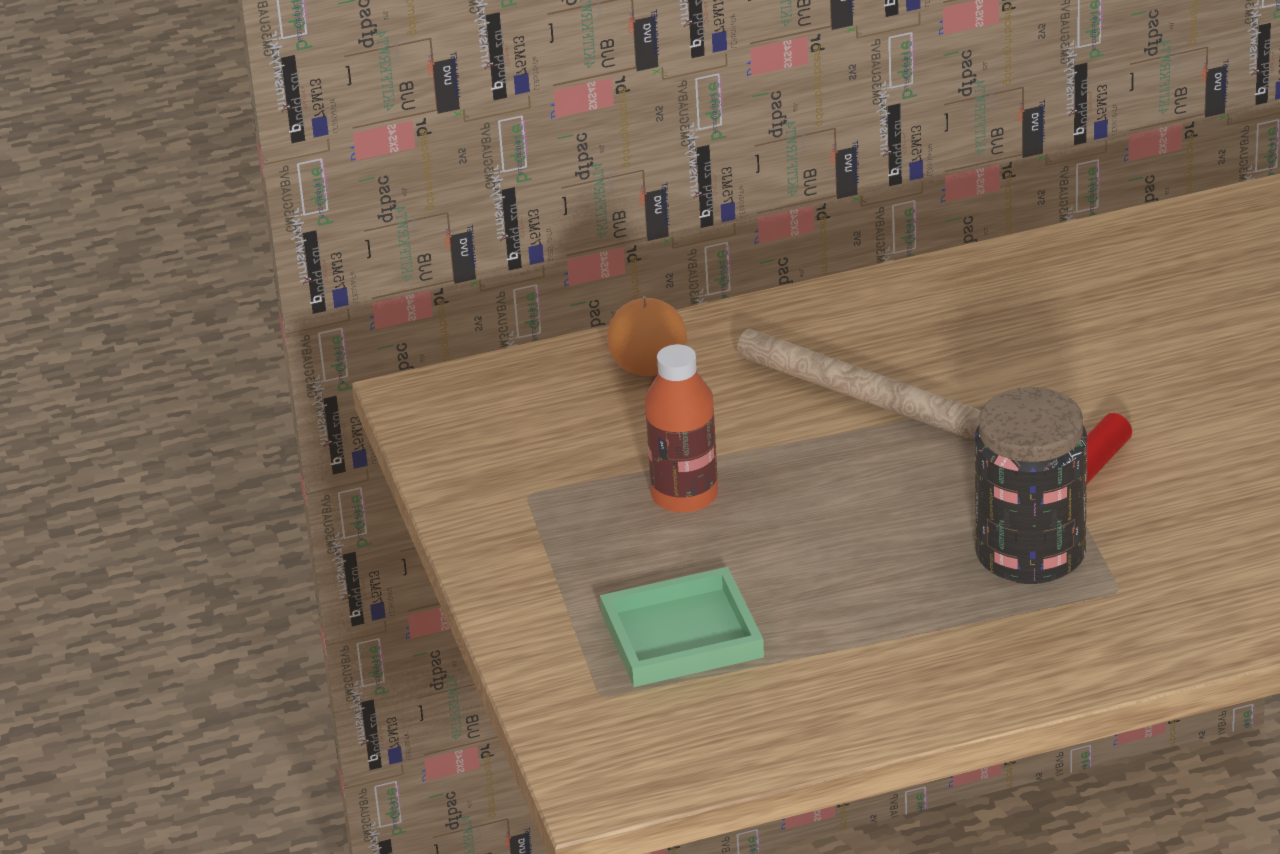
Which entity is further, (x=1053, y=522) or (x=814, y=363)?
(x=814, y=363)

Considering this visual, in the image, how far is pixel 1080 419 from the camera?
318.4 cm

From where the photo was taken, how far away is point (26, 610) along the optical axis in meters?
4.68

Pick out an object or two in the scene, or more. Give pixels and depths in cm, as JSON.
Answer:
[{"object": "bottle", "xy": [681, 434], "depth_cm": 328.9}]

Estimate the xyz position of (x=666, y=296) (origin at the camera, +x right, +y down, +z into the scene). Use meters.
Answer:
(0.024, -0.119, 3.866)

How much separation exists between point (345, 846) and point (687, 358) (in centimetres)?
122.9

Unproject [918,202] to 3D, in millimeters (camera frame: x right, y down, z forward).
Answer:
(257, -207, 3891)

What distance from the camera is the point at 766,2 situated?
3.71 m

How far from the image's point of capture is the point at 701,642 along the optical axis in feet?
10.51

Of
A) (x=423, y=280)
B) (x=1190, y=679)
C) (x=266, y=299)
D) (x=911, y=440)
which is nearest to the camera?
(x=1190, y=679)

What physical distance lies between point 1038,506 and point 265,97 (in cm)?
82.8

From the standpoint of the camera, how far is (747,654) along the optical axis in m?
3.18

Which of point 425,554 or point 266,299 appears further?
point 266,299

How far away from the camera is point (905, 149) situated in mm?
3852

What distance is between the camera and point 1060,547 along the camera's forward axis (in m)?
3.22

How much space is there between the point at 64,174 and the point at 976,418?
2265 millimetres

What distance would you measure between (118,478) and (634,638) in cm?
176.2

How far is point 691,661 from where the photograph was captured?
3.17 meters
